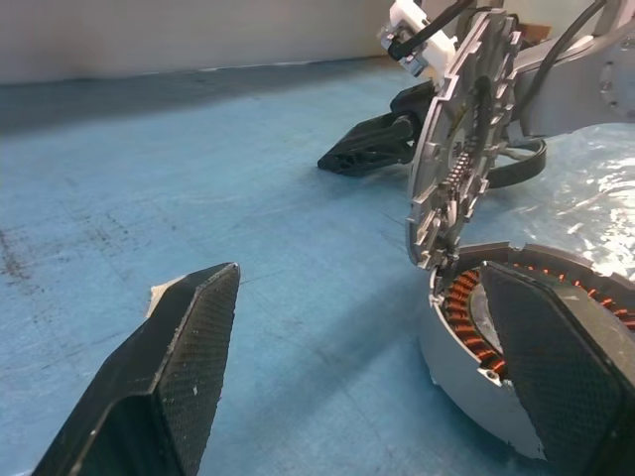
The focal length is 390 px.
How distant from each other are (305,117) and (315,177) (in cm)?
15.9

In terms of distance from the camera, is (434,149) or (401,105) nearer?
(434,149)

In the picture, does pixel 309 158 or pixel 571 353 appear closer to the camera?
pixel 571 353

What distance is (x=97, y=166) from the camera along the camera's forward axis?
1.025ft

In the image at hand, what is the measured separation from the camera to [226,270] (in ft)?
0.320

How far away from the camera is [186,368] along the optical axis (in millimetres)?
71

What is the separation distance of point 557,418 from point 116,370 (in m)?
0.079

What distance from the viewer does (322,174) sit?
321mm

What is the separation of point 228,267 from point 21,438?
0.102 m

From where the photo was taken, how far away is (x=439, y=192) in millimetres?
146

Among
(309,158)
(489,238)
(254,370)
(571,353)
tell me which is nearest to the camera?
(571,353)

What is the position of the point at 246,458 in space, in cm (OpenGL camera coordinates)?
(-2.4, -7.2, -12.9)

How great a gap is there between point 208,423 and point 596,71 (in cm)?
26.2

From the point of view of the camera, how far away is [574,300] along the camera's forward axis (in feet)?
0.243

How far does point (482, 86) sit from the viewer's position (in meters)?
0.143

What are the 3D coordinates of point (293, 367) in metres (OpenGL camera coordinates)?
(-0.011, -0.051, -0.160)

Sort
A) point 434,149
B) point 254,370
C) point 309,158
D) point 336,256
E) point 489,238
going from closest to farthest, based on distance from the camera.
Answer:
point 434,149, point 254,370, point 336,256, point 489,238, point 309,158

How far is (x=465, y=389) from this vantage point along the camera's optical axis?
132 mm

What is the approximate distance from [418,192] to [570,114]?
185 millimetres

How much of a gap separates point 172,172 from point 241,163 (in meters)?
0.056

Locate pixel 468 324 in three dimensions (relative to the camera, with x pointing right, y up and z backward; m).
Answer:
(0.056, -0.032, -0.149)

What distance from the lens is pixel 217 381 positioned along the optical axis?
89 mm
